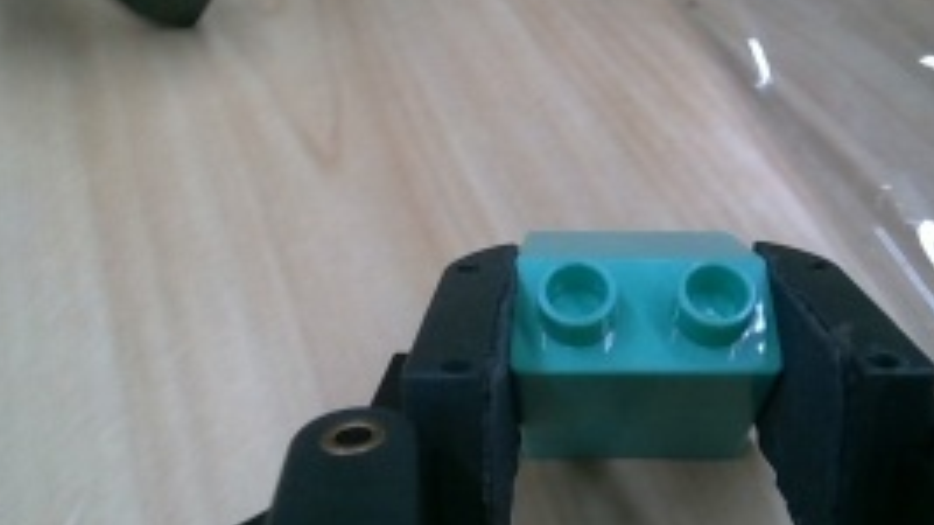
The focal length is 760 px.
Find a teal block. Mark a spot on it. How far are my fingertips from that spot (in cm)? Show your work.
Where the fingertips would meet: pixel (632, 310), depth ≈ 11.2 cm
Teal block: pixel (641, 313), depth ≈ 8.7 cm
Forward = object depth − fingertip depth = 8.7 − 11.2 = -2.5 cm
Right of the fingertips ≈ -0.1 cm
Down from the fingertips ≈ -0.2 cm
Distance = √(forward² + right² + down²) = √((-2.5)² + (-0.1)² + (-0.2)²) = 2.5 cm
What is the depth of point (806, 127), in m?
0.147
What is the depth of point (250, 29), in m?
0.165
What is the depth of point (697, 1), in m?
0.168
